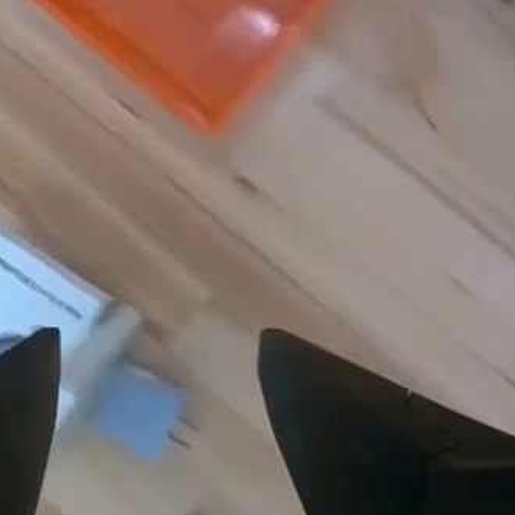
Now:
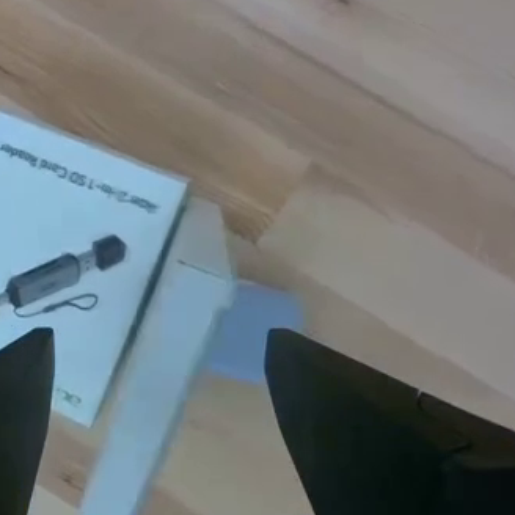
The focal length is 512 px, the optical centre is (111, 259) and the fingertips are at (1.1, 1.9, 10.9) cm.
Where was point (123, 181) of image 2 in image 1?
[62, 294]
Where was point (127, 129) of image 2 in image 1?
[85, 248]
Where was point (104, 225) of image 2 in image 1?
[44, 320]
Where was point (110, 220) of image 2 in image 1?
[49, 318]
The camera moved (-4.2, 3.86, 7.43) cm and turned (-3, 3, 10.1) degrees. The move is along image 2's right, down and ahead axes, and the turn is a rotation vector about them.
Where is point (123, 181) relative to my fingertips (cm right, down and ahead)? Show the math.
Match in image 1: (62, 294)
Lens distortion: small
With the camera's turn undone = (62, 294) rotated by (3, -3, -10.1) degrees = (40, 278)
Disparity in y = 278 - 181 = 97 px
Pixels from centre = 278 - 259 = 19 px
Depth = (focal length × move down - pixels from centre × move ahead) / disparity = (512 × 3.86 - 19 × 7.43) / 97 = (1976.32 - 141.17) / 97 = 1835.15 / 97 = 18.9 cm
Right of the camera = (x - centre x) × depth / focal length = (123 - 111) × 18.9 / 512 = 0.4 cm
Down from the camera = (y - centre y) × depth / focal length = (181 - 259) × 18.9 / 512 = -2.9 cm
Offset = (right, down, depth) - fingertips = (0.4, -2.9, 18.9) - (1.1, 1.9, 10.9) = (-0.7, -4.8, 8.0) cm
Is that point where the fingertips would close? no
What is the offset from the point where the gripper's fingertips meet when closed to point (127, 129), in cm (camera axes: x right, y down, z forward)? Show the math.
Match in image 1: (85, 248)
Lens distortion: small
With the camera's turn undone = (85, 248) rotated by (3, -3, -10.1) degrees = (54, 228)
Disparity in y = 228 - 129 = 99 px
Pixels from centre = 228 - 259 = -31 px
Depth = (focal length × move down - pixels from centre × move ahead) / disparity = (512 × 3.86 - (-31) × 7.43) / 99 = (1976.32 - (-230.33)) / 99 = 2206.65 / 99 = 22.3 cm
Right of the camera = (x - centre x) × depth / focal length = (127 - 111) × 22.3 / 512 = 0.7 cm
Down from the camera = (y - centre y) × depth / focal length = (129 - 259) × 22.3 / 512 = -5.7 cm
Offset = (right, down, depth) - fingertips = (0.7, -5.7, 22.3) - (1.1, 1.9, 10.9) = (-0.4, -7.6, 11.4) cm
Is that point where the fingertips would close? no
